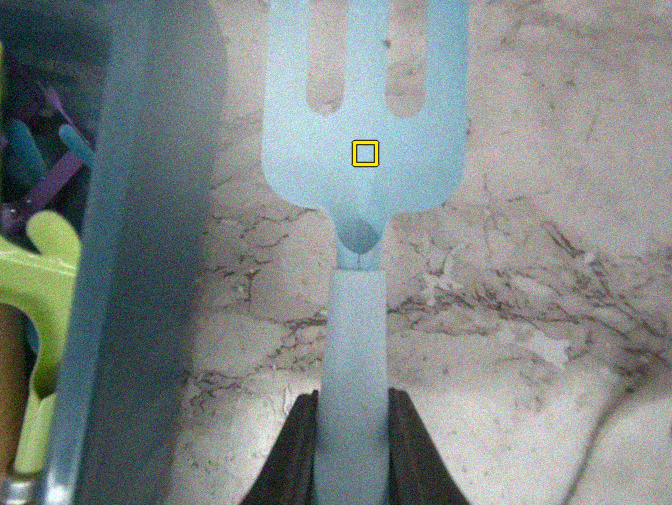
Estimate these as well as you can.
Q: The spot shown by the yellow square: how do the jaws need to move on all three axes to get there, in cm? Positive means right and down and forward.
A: (0.6, -7.3, 3.3)
